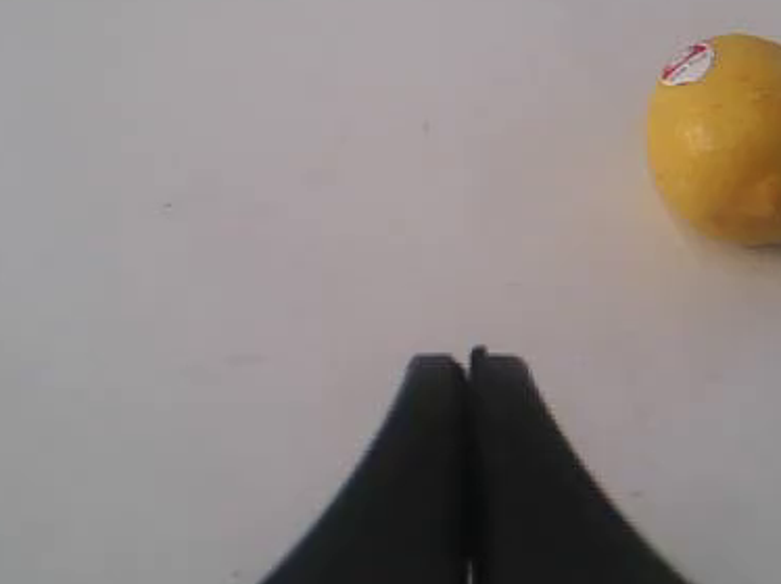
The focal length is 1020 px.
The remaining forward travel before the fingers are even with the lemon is one hundred fifty-one millimetres.
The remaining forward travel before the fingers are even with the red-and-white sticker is one hundred seventy-six millimetres.
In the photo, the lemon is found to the right of the gripper.
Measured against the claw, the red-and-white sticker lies right.
